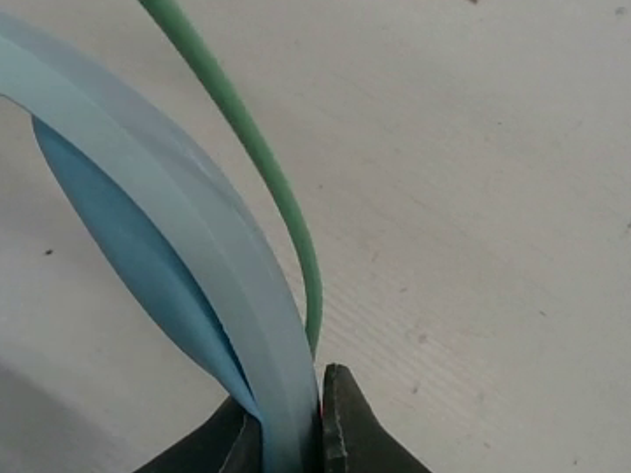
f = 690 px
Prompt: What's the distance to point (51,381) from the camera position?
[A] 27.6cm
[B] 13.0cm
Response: [A] 27.6cm

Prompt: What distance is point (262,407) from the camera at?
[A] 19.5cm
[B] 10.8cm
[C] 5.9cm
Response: [B] 10.8cm

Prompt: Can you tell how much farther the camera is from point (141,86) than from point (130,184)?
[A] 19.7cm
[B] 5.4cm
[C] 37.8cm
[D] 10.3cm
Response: [A] 19.7cm

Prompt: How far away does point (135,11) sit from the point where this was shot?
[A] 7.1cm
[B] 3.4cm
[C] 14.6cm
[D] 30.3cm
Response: [D] 30.3cm

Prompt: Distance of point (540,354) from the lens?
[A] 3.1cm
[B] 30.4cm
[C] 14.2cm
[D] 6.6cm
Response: [B] 30.4cm

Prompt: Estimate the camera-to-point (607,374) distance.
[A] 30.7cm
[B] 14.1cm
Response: [A] 30.7cm

